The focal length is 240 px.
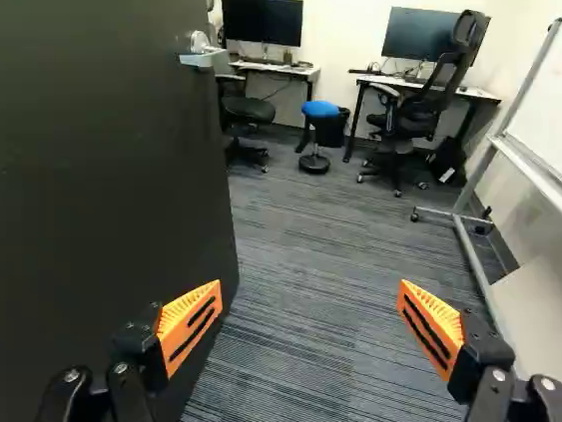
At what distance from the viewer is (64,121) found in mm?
338

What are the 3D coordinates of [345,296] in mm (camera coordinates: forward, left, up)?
(1196, -342, -453)

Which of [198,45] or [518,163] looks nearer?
[198,45]

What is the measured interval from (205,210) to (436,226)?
1707 mm

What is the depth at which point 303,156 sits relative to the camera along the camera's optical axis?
2452 millimetres

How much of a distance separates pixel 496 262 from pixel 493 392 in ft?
6.24

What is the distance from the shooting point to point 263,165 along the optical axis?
2.34m

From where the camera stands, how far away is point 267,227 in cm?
164.4

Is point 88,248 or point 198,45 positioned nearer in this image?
point 88,248

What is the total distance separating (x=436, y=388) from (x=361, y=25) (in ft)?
9.92

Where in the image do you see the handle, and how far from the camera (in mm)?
(202,55), 550 mm

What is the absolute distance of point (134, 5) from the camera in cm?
42.2

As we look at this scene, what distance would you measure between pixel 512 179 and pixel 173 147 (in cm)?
211.4

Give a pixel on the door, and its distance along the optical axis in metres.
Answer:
(85, 192), 0.379 metres

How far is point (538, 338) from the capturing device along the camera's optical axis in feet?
2.71

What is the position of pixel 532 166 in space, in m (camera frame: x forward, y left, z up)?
(0.990, -1.148, 0.210)

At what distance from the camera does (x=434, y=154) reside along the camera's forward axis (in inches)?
101.98

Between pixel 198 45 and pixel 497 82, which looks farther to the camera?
pixel 497 82

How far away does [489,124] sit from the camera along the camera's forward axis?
203.1 centimetres
